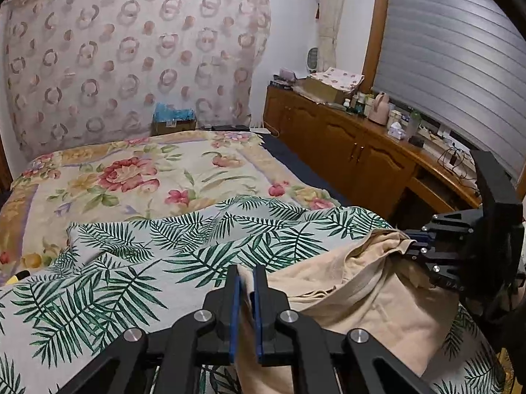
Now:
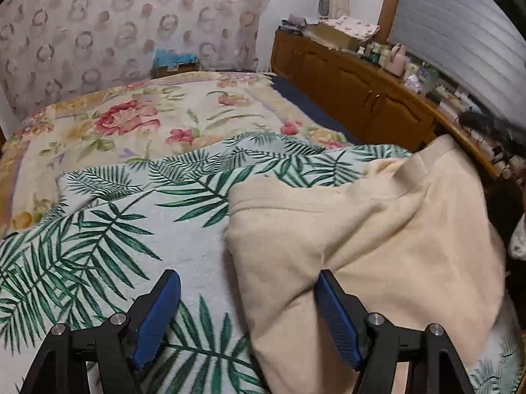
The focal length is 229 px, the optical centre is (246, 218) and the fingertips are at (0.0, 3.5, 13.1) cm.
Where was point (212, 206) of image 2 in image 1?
[202, 273]
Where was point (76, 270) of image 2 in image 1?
[106, 312]
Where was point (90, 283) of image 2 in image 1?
[117, 321]
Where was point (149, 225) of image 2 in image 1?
[158, 284]
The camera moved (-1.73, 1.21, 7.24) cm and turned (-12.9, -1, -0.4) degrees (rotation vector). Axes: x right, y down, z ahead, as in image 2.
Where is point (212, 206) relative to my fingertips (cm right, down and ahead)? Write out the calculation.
In image 1: (202, 273)
Lens distortion: too large to triangulate
Depth ≈ 15.9 cm
Right of the camera = (x - centre x) · depth / focal length = (212 - 246) · 15.9 / 229 = -2.4 cm
Down from the camera = (y - centre y) · depth / focal length = (206 - 218) · 15.9 / 229 = -0.8 cm
Offset = (right, down, depth) - fingertips = (-2.4, -0.8, 15.9) - (0.0, 3.5, 13.1) = (-2.4, -4.3, 2.8) cm
Between the fingers? no
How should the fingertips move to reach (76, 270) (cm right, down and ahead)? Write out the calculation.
In image 1: (106, 312)
Lens distortion: large, but it mostly cancels out here
With the camera's turn undone = (106, 312) rotated by (12.9, 1, 0.4) degrees = (119, 254)
Shift in x = 119 - 76 = 43 px
Pixels from centre = 119 - 246 = -127 px
Depth = (focal length · move right - pixels from centre · move ahead) / shift = (229 · (-1.73) - (-127) · 7.24) / 43 = (-396.17 - (-919.48)) / 43 = 523.31 / 43 = 12.2 cm
Right of the camera ≈ -11.7 cm
Down from the camera ≈ 3.5 cm
Offset = (right, down, depth) - fingertips = (-11.7, 3.5, 12.2) - (0.0, 3.5, 13.1) = (-11.7, 0.0, -0.9) cm
Between the fingers? no
